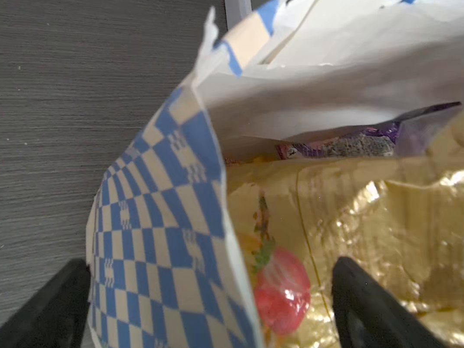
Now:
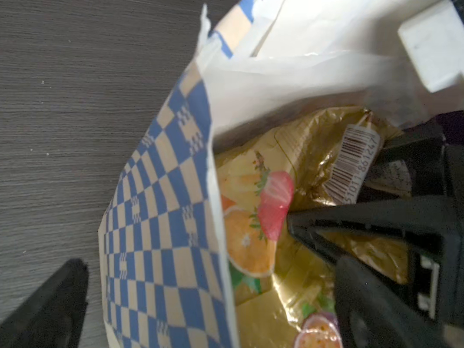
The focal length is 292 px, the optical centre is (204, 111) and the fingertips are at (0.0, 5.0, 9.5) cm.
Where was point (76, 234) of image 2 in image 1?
[58, 226]
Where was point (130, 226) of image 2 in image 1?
[117, 232]
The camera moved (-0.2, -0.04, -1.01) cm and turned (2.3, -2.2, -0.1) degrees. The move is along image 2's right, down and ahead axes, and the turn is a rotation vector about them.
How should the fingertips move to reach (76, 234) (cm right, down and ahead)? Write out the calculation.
Match in image 1: (58, 226)
Lens distortion: small
Corrected for the turn = (58, 226) rotated by (-2.3, 2.2, 0.1) degrees = (69, 237)
Parallax in x = 69 - 76 = -7 px, too small to triangulate
Depth ≈ 27.8 cm
Right of the camera ≈ -12.3 cm
Down from the camera ≈ 11.0 cm
Offset = (right, down, depth) - fingertips = (-12.3, 11.0, 27.8) - (0.0, 5.0, 9.5) = (-12.3, 6.0, 18.3) cm
Between the fingers? no
